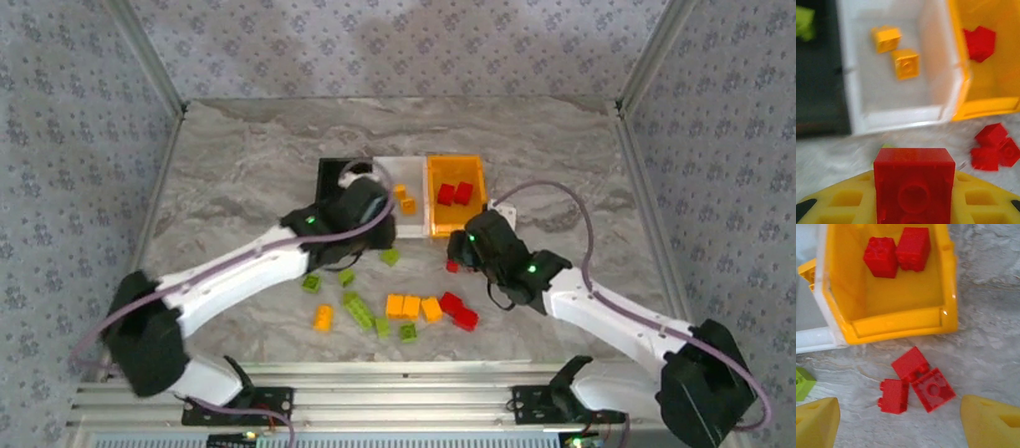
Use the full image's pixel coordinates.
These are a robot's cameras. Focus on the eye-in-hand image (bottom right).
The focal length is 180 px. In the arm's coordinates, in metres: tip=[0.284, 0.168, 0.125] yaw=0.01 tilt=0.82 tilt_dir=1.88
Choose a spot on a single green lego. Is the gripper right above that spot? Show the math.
Single green lego: pixel (797, 383)
Spot straight below the gripper: (927, 401)
Offset right in the image ≈ -0.158 m
Offset up in the image ≈ 0.023 m
Image right, in the arm's axes = (cos(yaw), sin(yaw)) = (cos(0.01), sin(0.01)) = (1.000, 0.010)
Image up, in the arm's axes = (-sin(yaw), cos(yaw)) = (-0.010, 1.000)
Move = offset right × image right + offset up × image up = -0.158 × (1.000, 0.010) + 0.023 × (-0.010, 1.000) = (-0.158, 0.021) m
New position = tip + move = (0.284, 0.168) + (-0.158, 0.021) = (0.126, 0.189) m
Length of the move = √((-0.158)² + 0.021²) = 0.159 m
Lined up (within 0.02 m)? 0.159 ≥ 0.02, so no
